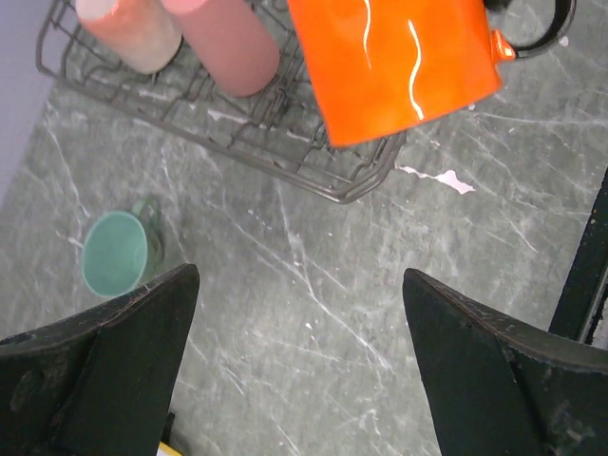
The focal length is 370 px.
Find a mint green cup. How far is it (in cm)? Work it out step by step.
Location: (123, 247)
Edge pixels: (83, 252), (160, 245)
Size in pixels = √((160 − 83)² + (252 − 245)²) = 77 px
True size ≈ 8.6 cm
Depth = focal length × true size / size in pixels = 370 × 8.6 / 77 = 41.3 cm
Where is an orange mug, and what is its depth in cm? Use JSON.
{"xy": [393, 66], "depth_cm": 14.7}
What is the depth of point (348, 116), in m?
0.17
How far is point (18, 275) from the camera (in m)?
0.52
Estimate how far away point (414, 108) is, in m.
0.15
